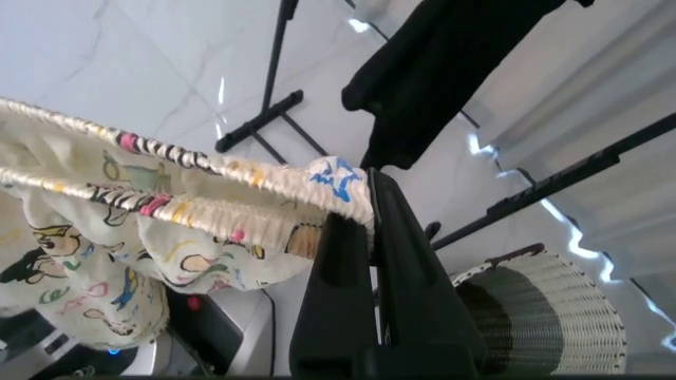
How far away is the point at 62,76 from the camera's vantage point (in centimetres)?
107.9

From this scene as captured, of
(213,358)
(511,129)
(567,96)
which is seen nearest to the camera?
(213,358)

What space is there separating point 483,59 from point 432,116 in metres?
0.147

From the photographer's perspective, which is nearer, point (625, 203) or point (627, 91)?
point (627, 91)

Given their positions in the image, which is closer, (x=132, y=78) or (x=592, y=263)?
(x=132, y=78)

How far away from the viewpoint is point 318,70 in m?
1.428

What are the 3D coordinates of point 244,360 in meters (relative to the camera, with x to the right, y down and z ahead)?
(-0.193, 0.345, 0.706)

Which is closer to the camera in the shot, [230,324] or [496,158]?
[230,324]

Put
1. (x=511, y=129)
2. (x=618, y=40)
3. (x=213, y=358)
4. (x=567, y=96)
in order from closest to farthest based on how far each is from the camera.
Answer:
(x=213, y=358), (x=618, y=40), (x=567, y=96), (x=511, y=129)

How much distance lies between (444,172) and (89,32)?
1.406 meters

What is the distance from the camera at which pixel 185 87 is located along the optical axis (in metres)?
1.200

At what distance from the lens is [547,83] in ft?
3.959

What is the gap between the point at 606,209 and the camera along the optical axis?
1364mm

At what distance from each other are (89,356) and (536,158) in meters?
1.531

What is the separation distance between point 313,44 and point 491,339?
4.300ft

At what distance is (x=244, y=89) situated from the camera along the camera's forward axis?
1275 mm

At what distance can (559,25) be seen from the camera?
110.7cm

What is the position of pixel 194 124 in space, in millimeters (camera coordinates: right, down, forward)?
(-483, -235, 1155)

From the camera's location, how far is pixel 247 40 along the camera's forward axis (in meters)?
1.372

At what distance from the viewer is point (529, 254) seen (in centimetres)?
73.6

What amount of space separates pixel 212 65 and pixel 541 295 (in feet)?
4.318

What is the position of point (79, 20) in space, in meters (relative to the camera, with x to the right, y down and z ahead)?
(-0.902, -0.606, 1.177)

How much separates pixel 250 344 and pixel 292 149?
27.66 inches
